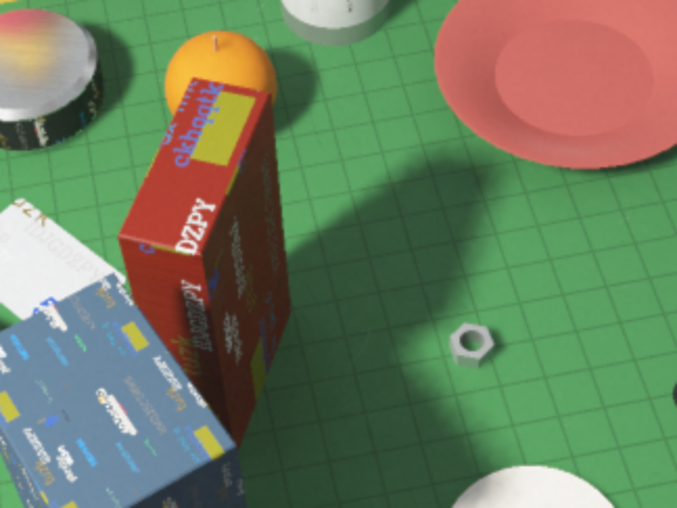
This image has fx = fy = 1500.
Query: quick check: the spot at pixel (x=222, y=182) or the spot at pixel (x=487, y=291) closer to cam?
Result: The spot at pixel (x=222, y=182)
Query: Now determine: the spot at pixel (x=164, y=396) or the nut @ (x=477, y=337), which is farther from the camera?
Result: The nut @ (x=477, y=337)
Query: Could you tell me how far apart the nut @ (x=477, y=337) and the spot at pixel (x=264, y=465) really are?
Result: 12.7cm
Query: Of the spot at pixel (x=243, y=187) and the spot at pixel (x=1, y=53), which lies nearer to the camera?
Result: The spot at pixel (x=243, y=187)
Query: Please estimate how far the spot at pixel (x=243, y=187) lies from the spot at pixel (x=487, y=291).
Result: 19.7cm
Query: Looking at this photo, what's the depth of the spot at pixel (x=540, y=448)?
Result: 72.5cm
